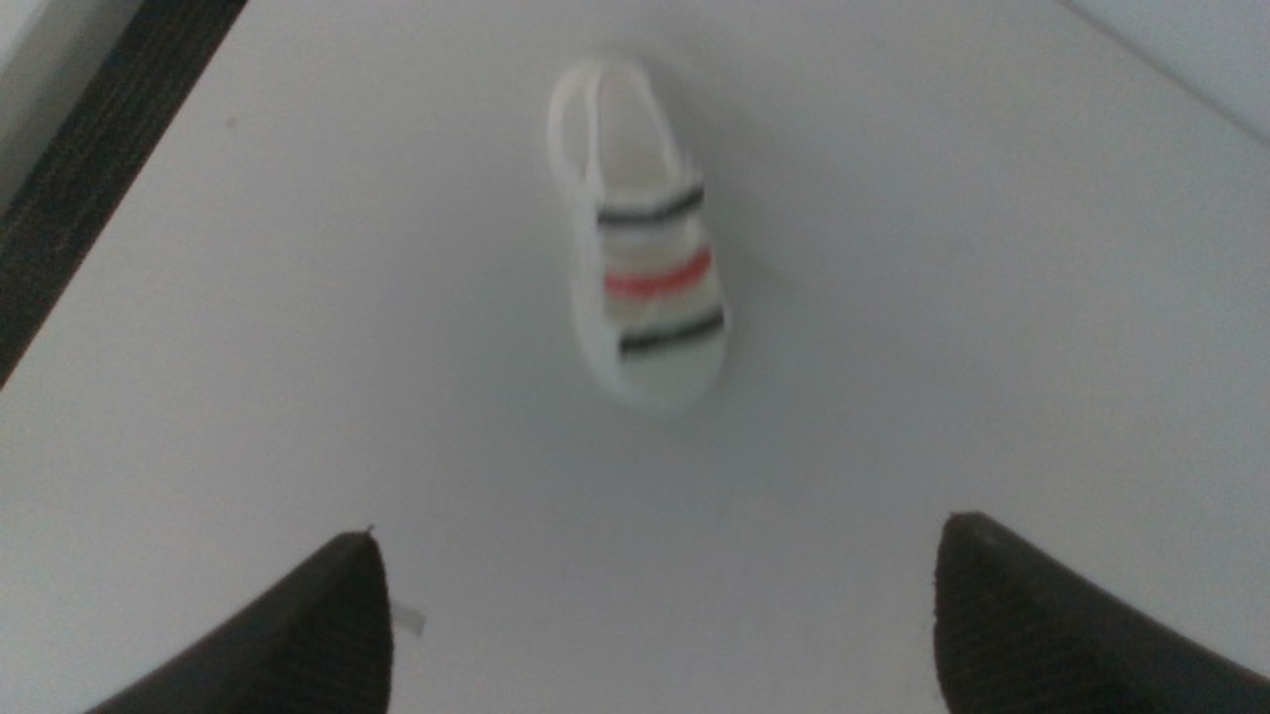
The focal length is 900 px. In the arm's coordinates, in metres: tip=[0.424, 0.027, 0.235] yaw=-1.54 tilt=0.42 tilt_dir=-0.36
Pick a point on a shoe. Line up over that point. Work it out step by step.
Shoe: pixel (639, 237)
Spot straight below the gripper: (554, 443)
Error right in the image ~ 0.035 m
Error up in the image ~ 0.077 m
Image right, in the arm's axes = (cos(yaw), sin(yaw)) = (cos(-1.54), sin(-1.54)) = (0.031, -1.000)
Image up, in the arm's axes = (-sin(yaw), cos(yaw)) = (1.000, 0.031)
Move = error right * image right + error up * image up = 0.035 * (0.031, -1.000) + 0.077 * (1.000, 0.031) = (0.078, -0.033) m
New position = tip + move = (0.424, 0.027) + (0.078, -0.033) = (0.502, -0.006) m
Distance to move = sqrt(0.078**2 + (-0.033)**2) = 0.085 m
Lined up before moving (within 0.02 m)? 0.085 >= 0.02, so no
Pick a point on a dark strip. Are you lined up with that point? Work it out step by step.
Dark strip: pixel (100, 137)
Spot straight below the gripper: (554, 443)
Error right in the image ~ -0.156 m
Error up in the image ~ 0.120 m
Image right, in the arm's axes = (cos(yaw), sin(yaw)) = (cos(-1.54), sin(-1.54)) = (0.031, -1.000)
Image up, in the arm's axes = (-sin(yaw), cos(yaw)) = (1.000, 0.031)
Move = error right * image right + error up * image up = -0.156 * (0.031, -1.000) + 0.120 * (1.000, 0.031) = (0.115, 0.160) m
New position = tip + move = (0.424, 0.027) + (0.115, 0.160) = (0.539, 0.187) m
Distance to move = sqrt(0.115**2 + 0.160**2) = 0.197 m
Lined up (within 0.02 m)? 0.197 >= 0.02, so no
